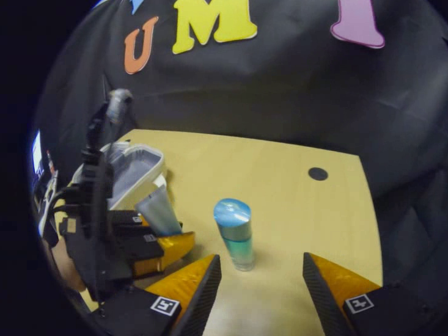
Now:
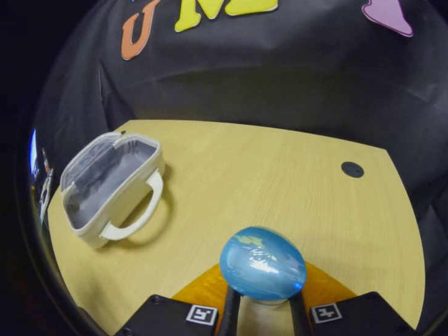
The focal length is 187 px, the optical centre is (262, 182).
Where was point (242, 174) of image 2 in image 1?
[226, 178]
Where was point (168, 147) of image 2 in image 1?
[169, 155]
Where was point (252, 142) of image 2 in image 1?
[237, 151]
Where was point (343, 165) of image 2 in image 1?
[310, 170]
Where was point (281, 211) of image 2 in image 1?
[252, 206]
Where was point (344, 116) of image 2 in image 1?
[315, 127]
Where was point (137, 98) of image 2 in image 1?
[139, 110]
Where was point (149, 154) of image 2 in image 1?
[154, 162]
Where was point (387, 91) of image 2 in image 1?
[354, 103]
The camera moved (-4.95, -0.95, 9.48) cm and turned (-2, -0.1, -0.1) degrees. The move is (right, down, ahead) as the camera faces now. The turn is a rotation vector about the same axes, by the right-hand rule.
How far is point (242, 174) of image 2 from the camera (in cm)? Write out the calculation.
Match in image 1: (226, 178)
Lens distortion: small
Corrected for the turn = (226, 178) rotated by (2, 0.1, 0.1) degrees = (226, 171)
Shift in x = 226 - 242 = -16 px
Pixels from centre = 226 - 262 = -36 px
Depth = (focal length * move right - pixels from centre * move ahead) / shift = (187 * (-4.95) - (-36) * 9.48) / (-16) = (-925.65 - (-341.28)) / (-16) = -584.37 / (-16) = 36.5 cm
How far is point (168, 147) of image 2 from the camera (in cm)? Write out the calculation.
Match in image 1: (169, 155)
Lens distortion: too large to triangulate
Depth ≈ 44.6 cm
